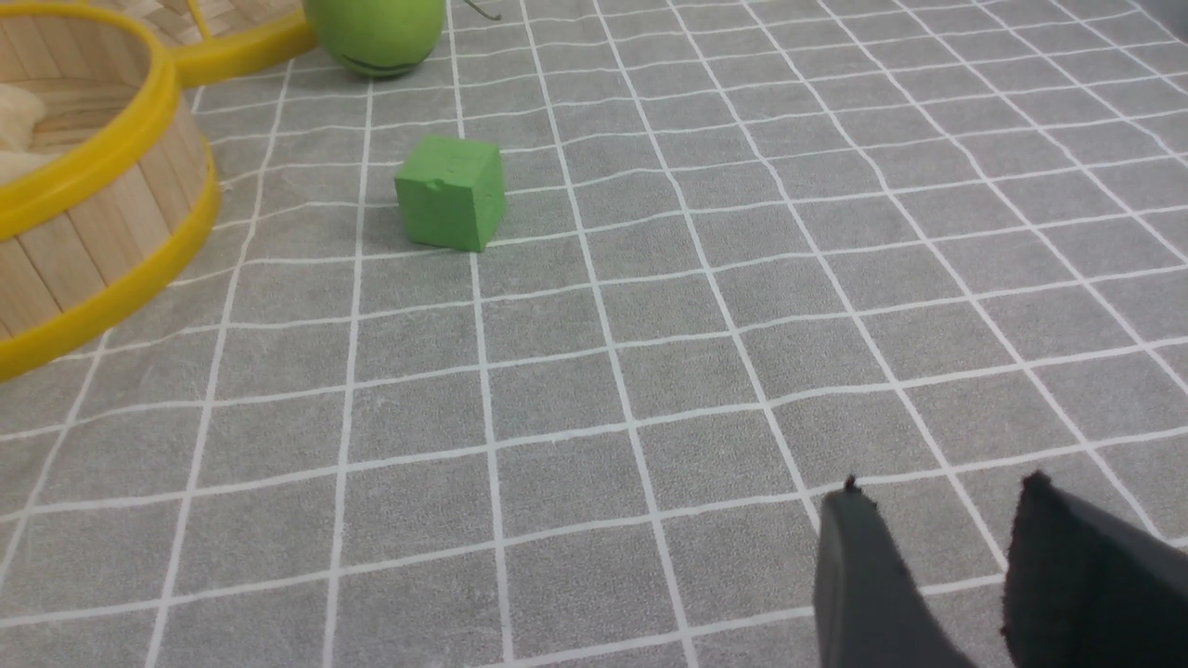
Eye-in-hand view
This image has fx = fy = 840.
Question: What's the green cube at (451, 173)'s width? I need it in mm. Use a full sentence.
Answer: The span of the green cube at (451, 173) from edge to edge is 47mm.

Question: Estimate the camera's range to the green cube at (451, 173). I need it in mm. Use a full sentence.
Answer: The z-distance from the camera to the green cube at (451, 173) is 343mm.

